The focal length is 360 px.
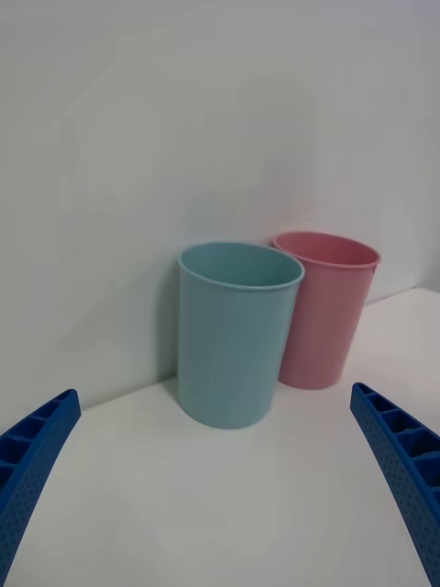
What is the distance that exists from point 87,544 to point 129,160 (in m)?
0.412

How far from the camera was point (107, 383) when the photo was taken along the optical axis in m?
0.528

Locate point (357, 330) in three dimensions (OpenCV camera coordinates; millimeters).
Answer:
(306, 78, 796)

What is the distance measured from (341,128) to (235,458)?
528 millimetres

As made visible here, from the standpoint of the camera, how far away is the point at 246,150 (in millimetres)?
496

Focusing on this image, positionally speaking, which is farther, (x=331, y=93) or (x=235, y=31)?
(x=331, y=93)

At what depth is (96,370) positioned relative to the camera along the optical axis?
50.8cm

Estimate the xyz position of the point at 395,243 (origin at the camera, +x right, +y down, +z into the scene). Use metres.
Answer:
(0.410, -0.121, 0.832)

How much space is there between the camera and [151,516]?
15.40 inches

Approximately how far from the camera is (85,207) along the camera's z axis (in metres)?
0.409

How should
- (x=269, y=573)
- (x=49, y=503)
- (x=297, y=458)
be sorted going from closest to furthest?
1. (x=269, y=573)
2. (x=49, y=503)
3. (x=297, y=458)

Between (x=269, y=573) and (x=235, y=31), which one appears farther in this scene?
(x=235, y=31)

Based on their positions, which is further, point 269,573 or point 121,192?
point 121,192

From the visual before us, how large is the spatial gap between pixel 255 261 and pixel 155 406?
264 millimetres

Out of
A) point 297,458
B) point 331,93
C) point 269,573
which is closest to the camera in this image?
point 269,573

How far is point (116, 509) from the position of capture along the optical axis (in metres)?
0.395

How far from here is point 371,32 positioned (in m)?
0.538

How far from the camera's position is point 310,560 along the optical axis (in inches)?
14.24

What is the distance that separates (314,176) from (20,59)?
431 mm

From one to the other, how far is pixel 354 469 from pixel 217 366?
226 mm

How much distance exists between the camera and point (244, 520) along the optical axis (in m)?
0.395

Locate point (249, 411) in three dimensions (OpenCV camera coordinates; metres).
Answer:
(0.043, 0.161, 0.501)

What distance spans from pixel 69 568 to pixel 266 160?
53.5 cm
